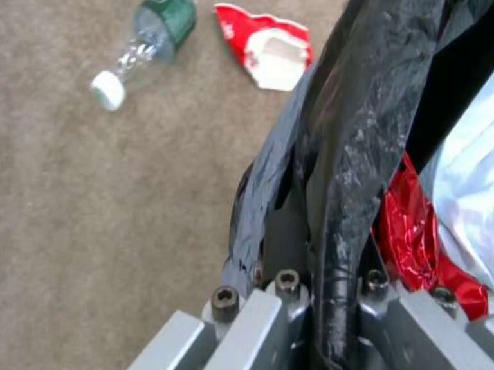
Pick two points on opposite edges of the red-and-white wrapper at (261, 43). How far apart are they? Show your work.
Actual size ≈ 10.4 cm
Edges: (252, 79), (269, 15)
Apparent size = √((269 − 252)² + (79 − 15)²) = 66 px
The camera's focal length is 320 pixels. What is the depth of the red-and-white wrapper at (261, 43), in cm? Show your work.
Distance from the camera = focal length × actual size ÷ apparent size = 320 × 10.4 ÷ 66 = 50.4 cm
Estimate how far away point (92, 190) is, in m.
0.357
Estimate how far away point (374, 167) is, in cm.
8.9
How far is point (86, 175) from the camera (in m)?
0.357
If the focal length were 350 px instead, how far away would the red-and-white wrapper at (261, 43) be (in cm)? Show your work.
Distance from the camera = focal length × actual size ÷ apparent size = 350 × 10.4 ÷ 66 = 55.2 cm
